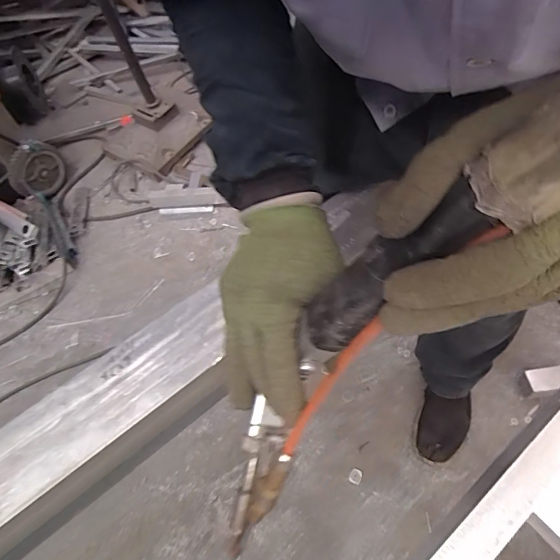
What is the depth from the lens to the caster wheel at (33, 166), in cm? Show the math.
Edge pixels: (7, 169), (67, 169)
True span across the view: about 20.8 cm
Span in the image = 67 - 7 = 60 px
Focal length: about 420 px
Distance = focal length * true span / span in the image = 420 * 20.8 / 60 = 145.6 cm
